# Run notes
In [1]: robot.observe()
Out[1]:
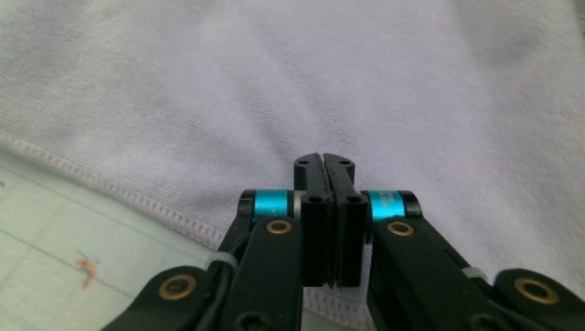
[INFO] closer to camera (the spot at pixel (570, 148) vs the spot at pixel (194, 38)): spot at pixel (570, 148)
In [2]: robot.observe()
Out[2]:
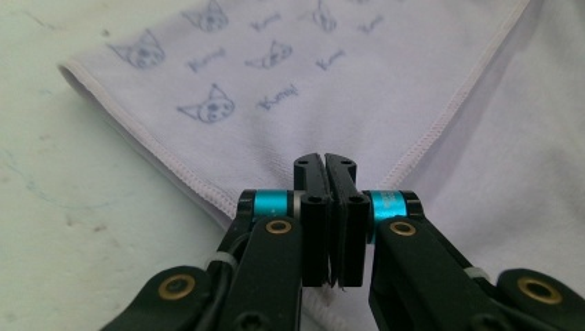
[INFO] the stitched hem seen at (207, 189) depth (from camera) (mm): 120
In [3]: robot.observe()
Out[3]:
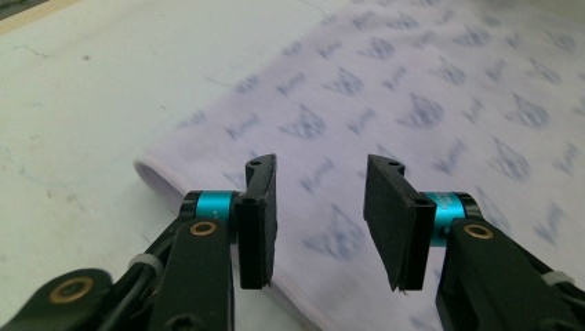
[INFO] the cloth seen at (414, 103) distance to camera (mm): 224
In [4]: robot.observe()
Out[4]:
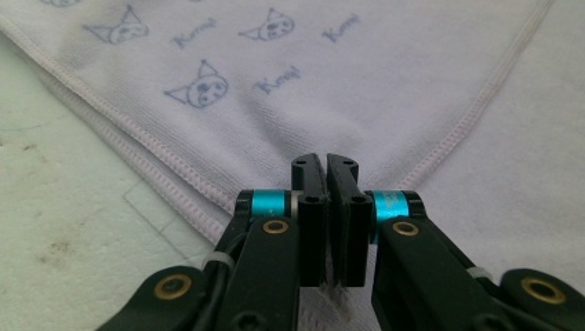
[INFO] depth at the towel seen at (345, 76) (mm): 159
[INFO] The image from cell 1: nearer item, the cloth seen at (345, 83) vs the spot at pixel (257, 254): spot at pixel (257, 254)
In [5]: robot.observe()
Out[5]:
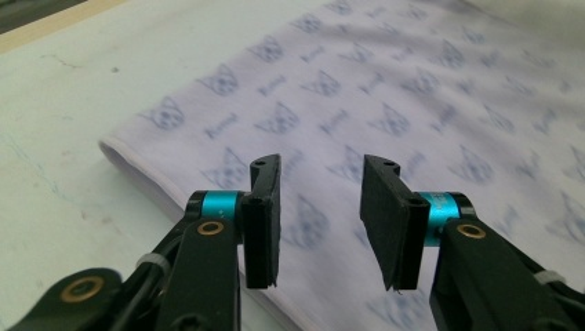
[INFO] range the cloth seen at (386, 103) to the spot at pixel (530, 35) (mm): 198
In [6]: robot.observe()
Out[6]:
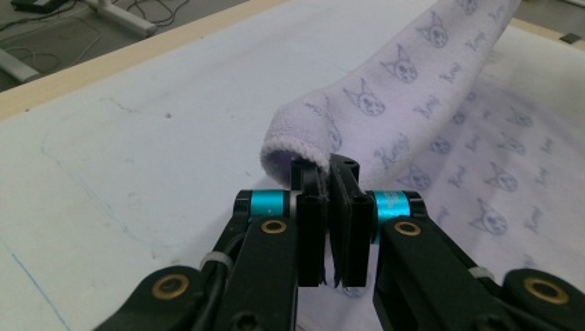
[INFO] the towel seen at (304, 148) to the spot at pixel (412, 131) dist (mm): 100
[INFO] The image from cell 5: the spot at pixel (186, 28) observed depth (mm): 292
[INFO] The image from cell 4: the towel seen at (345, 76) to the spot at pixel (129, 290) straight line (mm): 137
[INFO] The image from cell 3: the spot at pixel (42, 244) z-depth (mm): 160
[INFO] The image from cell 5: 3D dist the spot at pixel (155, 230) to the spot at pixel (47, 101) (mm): 152
